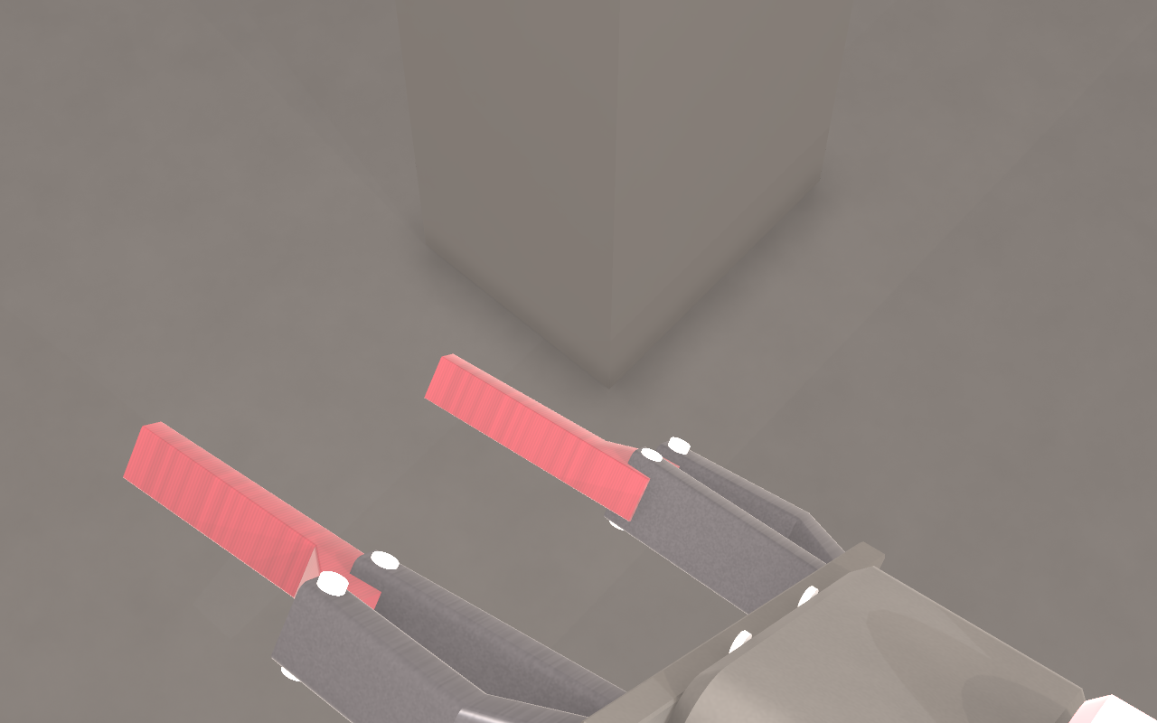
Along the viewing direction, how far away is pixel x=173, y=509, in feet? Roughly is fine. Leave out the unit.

1

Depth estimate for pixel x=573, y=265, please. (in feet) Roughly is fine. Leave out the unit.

5

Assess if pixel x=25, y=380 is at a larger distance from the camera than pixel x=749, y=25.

yes

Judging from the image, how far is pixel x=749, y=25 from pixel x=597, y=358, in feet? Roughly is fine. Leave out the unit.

1

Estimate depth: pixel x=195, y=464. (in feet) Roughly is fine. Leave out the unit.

1

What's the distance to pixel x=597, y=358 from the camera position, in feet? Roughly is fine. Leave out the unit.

5

